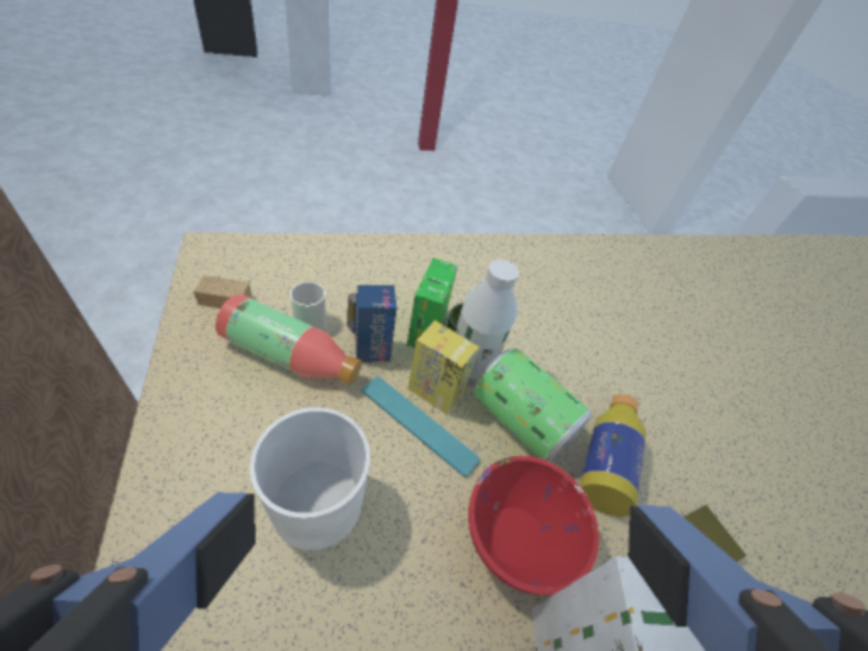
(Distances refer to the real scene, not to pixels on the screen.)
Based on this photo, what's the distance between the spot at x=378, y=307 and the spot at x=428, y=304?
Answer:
~6.1 centimeters
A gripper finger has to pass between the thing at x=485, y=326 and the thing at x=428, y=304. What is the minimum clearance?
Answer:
~2.3 centimeters
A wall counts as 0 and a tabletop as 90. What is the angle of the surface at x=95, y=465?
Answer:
~0 degrees
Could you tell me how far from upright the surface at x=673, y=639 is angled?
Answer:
~90 degrees
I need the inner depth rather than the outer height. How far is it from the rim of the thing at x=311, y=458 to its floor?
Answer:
~9.5 centimeters
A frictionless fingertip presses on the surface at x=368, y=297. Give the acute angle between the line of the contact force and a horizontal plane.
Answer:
~90 degrees
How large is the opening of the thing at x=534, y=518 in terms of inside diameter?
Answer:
~10.7 centimeters
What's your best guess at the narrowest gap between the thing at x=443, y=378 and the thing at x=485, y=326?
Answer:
~1.3 centimeters
